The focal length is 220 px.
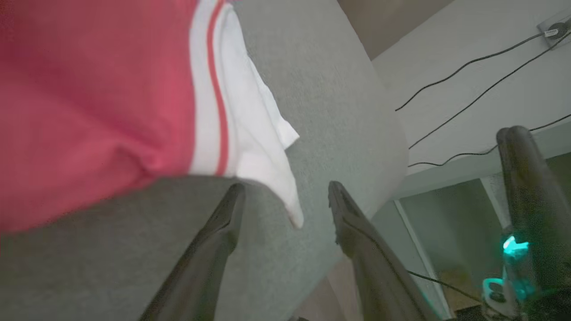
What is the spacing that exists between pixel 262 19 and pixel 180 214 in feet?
0.710

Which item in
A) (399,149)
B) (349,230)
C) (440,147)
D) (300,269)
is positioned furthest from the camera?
(440,147)

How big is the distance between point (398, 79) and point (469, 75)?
0.705 ft

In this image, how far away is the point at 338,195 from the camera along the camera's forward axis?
0.310 ft

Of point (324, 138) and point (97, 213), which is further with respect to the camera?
point (324, 138)

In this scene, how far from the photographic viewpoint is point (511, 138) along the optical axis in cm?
10.7

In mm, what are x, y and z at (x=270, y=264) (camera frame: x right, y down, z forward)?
(-11, 70, 161)

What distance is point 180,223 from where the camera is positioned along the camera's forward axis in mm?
120

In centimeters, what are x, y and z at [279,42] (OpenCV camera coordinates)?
(-0.7, -14.2, 23.8)

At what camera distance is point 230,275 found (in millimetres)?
136

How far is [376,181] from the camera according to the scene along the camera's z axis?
1.046ft

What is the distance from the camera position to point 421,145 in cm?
72.2

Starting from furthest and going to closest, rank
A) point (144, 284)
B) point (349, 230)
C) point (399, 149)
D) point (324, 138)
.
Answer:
point (399, 149) > point (324, 138) > point (144, 284) > point (349, 230)

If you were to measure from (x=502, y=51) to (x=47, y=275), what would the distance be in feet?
2.979

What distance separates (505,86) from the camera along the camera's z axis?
560 millimetres

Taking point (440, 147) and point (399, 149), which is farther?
point (440, 147)

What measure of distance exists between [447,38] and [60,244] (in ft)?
3.161

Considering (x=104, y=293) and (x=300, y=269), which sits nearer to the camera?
(x=104, y=293)

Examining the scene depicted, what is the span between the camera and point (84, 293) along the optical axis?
86 mm

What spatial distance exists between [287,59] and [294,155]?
115 mm

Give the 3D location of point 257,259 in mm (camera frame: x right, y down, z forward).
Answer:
(-20, 62, 152)

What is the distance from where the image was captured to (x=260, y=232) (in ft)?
0.520
